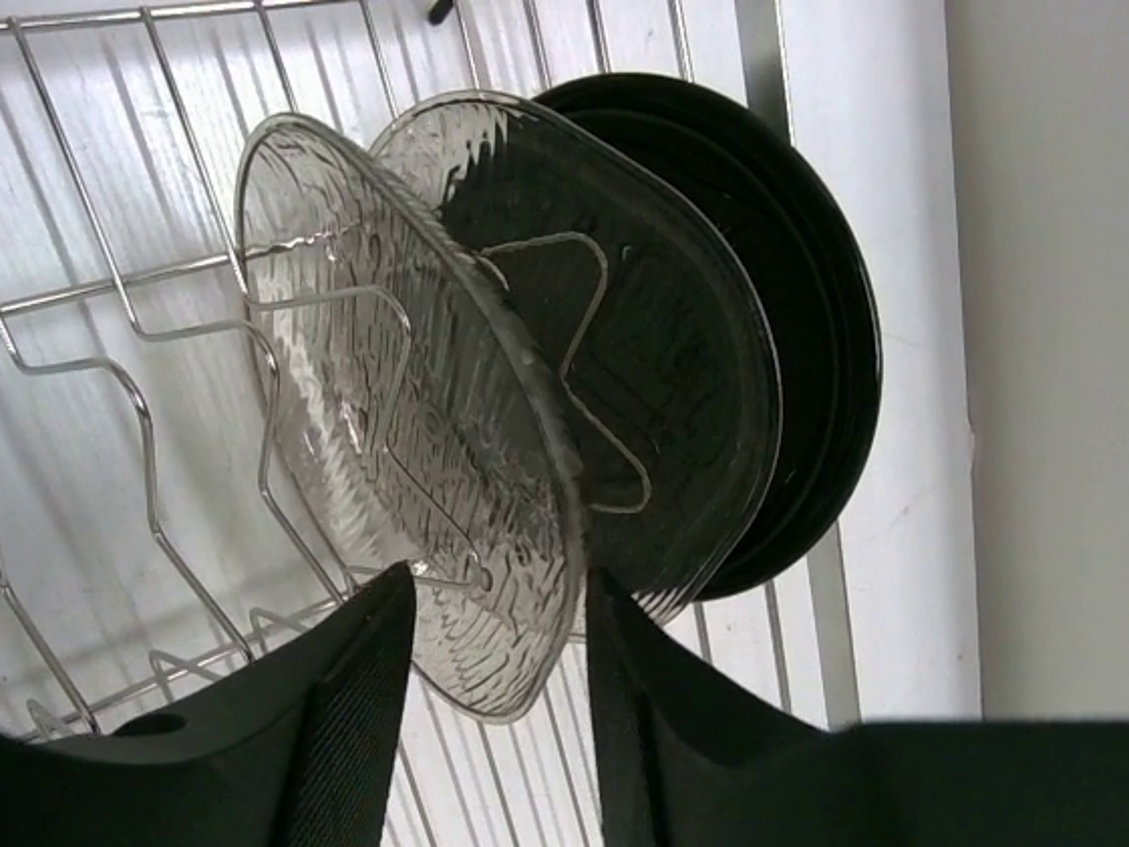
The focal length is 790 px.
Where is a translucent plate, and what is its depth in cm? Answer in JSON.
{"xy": [636, 300], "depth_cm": 20.0}
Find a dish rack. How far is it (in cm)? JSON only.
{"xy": [69, 322], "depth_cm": 22.4}
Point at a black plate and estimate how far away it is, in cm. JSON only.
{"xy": [685, 131], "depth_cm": 18.6}
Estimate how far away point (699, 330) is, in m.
0.189
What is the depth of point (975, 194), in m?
0.431
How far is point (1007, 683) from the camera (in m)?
0.543
